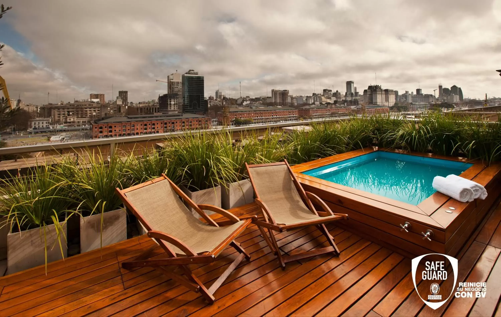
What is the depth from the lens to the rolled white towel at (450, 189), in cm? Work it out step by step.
Opposite edges: (432, 181), (473, 198)
True span across the view ≈ 40.4 cm
Apparent span = √((473 − 432)² + (198 − 181)²) = 44 px
Focal length ≈ 250 px
Distance from the camera = focal length × true span ÷ apparent span = 250 × 40.4 ÷ 44 = 229.5 cm
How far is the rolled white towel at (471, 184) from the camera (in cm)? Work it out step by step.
Opposite edges: (450, 174), (484, 199)
True span across the view ≈ 37.3 cm
Apparent span = √((484 − 450)² + (199 − 174)²) = 42 px
Distance from the camera = focal length × true span ÷ apparent span = 250 × 37.3 ÷ 42 = 222.0 cm
